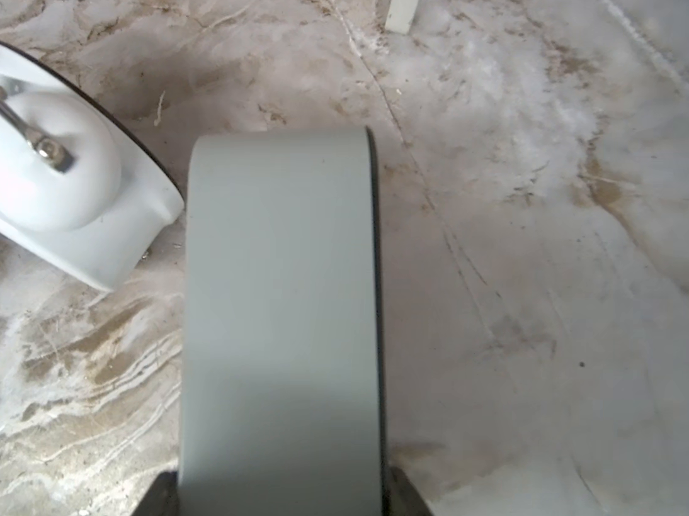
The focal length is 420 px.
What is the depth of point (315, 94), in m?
0.21
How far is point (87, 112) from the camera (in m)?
0.12
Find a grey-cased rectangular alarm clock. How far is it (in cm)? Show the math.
Pixel: (278, 301)
Edges: (182, 383), (380, 379)
Size in the image = sqrt((380 - 182)^2 + (383 - 379)^2) = 198 px
Actual size ≈ 4.0 cm
Depth = focal length * actual size / size in the image = 420 * 4.0 / 198 = 8.5 cm
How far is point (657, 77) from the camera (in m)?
0.20
